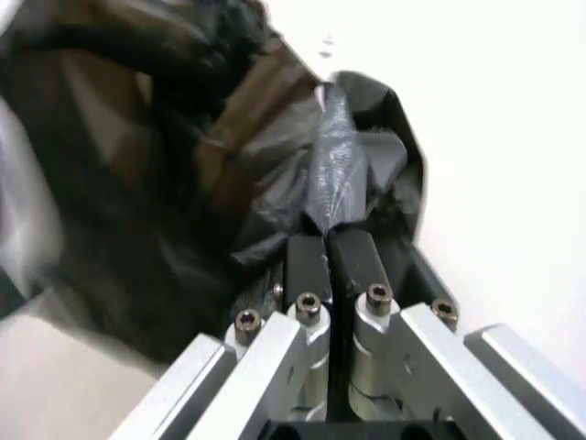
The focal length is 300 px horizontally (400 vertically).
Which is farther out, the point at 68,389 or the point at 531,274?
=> point at 68,389
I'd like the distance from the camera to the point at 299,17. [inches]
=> 15.8
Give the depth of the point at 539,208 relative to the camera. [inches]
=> 13.6
